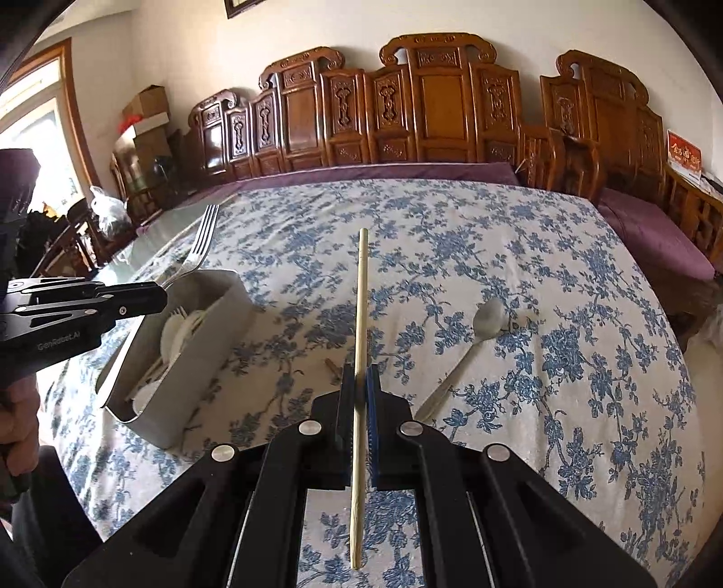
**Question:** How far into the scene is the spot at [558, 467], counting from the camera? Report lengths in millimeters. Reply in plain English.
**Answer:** From where the picture was taken, the spot at [558, 467] is about 137mm away.

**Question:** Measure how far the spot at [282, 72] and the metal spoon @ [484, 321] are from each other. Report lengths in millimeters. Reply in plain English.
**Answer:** The estimated distance from the metal spoon @ [484, 321] to the spot at [282, 72] is 1576mm.

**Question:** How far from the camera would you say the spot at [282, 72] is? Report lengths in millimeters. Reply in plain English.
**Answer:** Relative to the camera, the spot at [282, 72] sits at a depth of 1048mm.

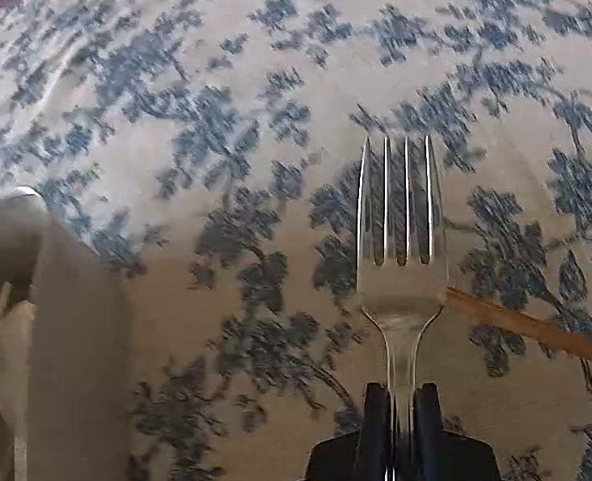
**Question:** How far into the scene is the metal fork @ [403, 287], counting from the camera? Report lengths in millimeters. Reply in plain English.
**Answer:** From where the picture was taken, the metal fork @ [403, 287] is about 143mm away.

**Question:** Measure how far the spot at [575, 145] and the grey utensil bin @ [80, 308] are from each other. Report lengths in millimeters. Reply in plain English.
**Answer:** The estimated distance from the grey utensil bin @ [80, 308] to the spot at [575, 145] is 195mm.

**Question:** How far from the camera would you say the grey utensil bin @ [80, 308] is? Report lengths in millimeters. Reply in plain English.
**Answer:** Relative to the camera, the grey utensil bin @ [80, 308] sits at a depth of 152mm.

